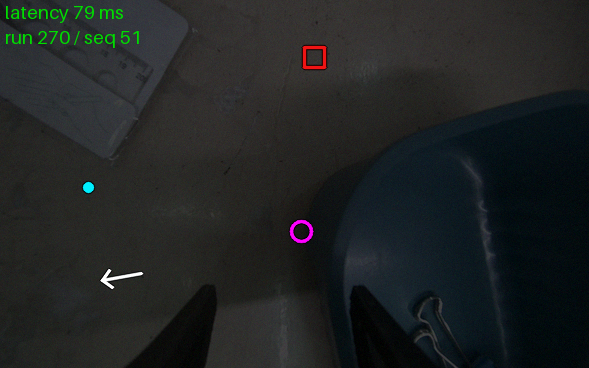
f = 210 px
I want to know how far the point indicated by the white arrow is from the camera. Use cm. 10.9 centimeters.
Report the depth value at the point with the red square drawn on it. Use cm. 12.8 centimeters.
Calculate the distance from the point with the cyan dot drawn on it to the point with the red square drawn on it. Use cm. 14.2 centimeters.
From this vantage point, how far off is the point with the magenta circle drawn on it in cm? 12.8 centimeters.
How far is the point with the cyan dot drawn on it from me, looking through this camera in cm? 10.6 centimeters.
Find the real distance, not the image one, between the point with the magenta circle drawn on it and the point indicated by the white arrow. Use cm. 11.0 centimeters.
